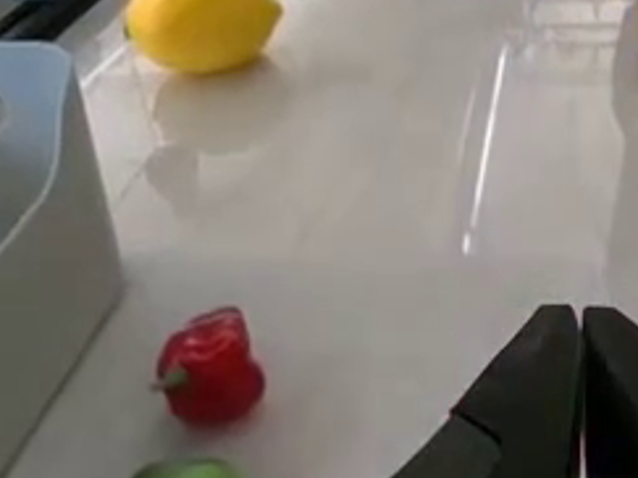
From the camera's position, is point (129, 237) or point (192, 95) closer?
point (129, 237)

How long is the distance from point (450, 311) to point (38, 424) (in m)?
0.125

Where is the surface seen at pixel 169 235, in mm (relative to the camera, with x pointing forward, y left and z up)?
(334, 53, 2)

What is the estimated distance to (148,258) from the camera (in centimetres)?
32.4

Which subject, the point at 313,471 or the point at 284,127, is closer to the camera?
the point at 313,471

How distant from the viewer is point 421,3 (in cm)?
45.9

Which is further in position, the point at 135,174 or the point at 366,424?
the point at 135,174

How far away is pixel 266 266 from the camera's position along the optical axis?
30.7cm

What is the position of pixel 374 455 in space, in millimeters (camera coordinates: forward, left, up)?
(235, -16, -58)

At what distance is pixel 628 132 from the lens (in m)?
0.331

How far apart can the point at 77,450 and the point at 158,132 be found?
0.171m

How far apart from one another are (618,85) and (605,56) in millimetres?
28

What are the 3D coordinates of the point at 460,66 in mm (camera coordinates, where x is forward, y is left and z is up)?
(398, -67, 82)

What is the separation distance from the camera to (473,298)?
27.5cm

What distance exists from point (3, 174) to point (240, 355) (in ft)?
0.391

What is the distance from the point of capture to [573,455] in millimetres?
66

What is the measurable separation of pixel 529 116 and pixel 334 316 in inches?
5.27

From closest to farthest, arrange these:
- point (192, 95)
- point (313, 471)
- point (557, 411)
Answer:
point (557, 411), point (313, 471), point (192, 95)

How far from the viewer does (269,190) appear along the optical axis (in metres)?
0.344

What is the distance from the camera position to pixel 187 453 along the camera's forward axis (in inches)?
9.85

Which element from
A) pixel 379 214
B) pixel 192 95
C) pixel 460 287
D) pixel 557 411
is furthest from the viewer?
pixel 192 95

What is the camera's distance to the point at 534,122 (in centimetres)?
35.0

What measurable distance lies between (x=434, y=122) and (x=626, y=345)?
0.932ft
